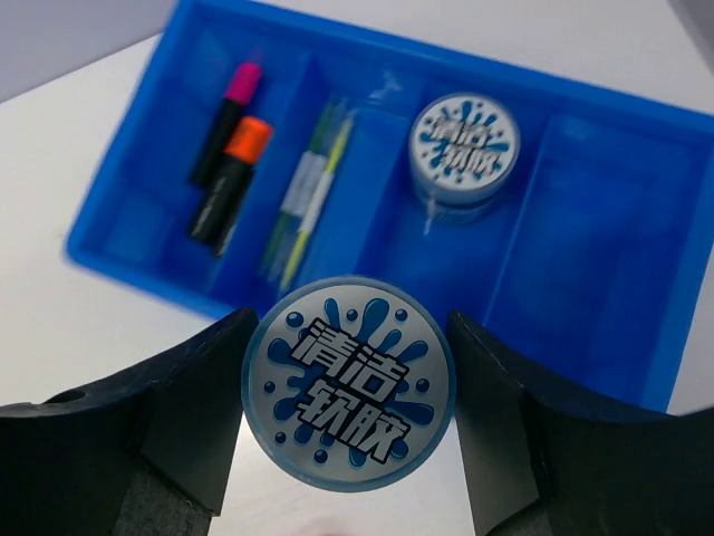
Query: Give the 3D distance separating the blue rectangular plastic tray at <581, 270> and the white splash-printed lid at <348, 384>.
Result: About 24.5 cm.
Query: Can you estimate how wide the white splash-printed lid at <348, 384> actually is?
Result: About 5.7 cm.
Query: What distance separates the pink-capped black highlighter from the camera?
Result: About 33.9 cm.
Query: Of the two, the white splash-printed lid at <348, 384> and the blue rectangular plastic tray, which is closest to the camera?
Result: The white splash-printed lid.
